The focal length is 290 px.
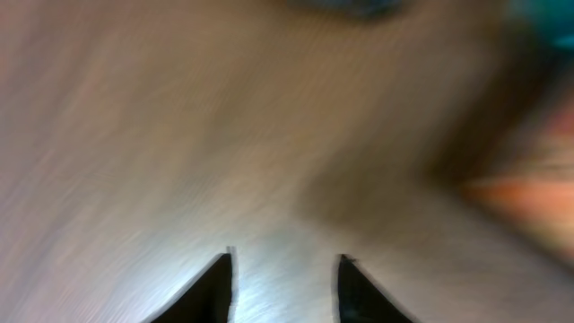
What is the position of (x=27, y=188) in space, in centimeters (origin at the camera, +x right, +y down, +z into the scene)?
(-16.2, 1.8, 18.2)

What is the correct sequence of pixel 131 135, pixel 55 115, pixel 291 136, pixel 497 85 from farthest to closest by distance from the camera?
pixel 55 115
pixel 131 135
pixel 291 136
pixel 497 85

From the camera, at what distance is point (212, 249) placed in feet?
0.444

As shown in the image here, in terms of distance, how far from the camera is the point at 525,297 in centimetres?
9.5

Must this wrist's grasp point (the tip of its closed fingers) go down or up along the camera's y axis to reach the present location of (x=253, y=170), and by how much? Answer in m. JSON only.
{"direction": "up", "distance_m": 0.031}

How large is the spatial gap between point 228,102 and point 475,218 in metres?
0.106

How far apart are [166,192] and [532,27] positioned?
158 mm

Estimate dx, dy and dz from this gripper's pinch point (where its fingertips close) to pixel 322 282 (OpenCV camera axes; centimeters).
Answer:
(1.6, 1.5, 2.3)

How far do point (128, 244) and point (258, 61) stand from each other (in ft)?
0.382

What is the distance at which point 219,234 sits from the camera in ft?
0.440

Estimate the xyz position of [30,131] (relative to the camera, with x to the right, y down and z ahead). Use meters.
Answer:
(-0.158, -0.018, 0.179)

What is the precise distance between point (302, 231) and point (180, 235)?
62mm

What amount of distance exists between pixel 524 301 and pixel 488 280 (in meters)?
0.011

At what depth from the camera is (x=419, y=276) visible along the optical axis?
4.15 inches

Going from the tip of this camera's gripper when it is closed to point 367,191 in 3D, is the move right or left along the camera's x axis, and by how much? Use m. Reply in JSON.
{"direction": "right", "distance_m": 0.032}

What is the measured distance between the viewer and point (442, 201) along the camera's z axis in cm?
10.2

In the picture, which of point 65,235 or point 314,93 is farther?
point 65,235

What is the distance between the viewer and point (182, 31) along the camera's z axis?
0.138 meters

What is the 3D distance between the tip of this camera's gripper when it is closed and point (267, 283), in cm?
3.7

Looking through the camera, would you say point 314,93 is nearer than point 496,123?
No

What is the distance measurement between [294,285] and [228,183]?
0.172 feet

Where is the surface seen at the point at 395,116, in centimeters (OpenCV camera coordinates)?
(4.1, -1.6, 10.7)

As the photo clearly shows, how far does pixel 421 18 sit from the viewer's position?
0.103 m

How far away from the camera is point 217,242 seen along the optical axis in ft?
0.441

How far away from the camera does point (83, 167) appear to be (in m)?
0.164

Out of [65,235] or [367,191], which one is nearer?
[367,191]

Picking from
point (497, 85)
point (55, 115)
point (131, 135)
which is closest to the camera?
point (497, 85)
